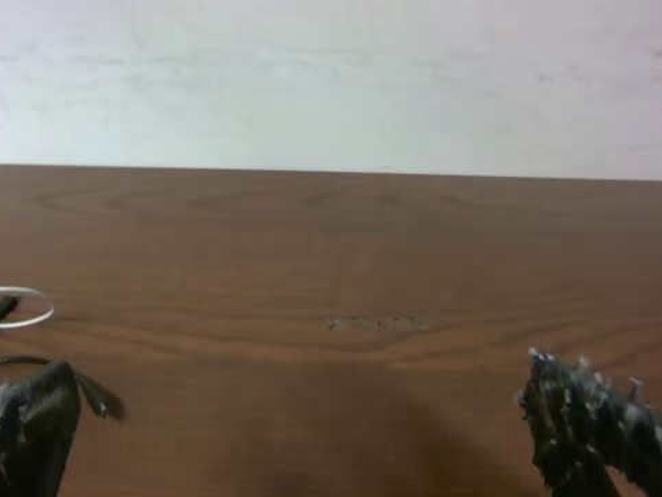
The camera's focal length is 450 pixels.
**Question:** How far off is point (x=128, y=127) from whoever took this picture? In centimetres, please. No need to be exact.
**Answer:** About 57 cm.

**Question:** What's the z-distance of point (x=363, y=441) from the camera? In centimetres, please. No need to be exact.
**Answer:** About 27 cm.

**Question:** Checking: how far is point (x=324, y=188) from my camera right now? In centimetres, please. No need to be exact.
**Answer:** About 57 cm.

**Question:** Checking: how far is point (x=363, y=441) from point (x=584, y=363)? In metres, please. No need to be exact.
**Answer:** About 0.18 m.

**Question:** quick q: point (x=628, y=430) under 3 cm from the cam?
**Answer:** No.

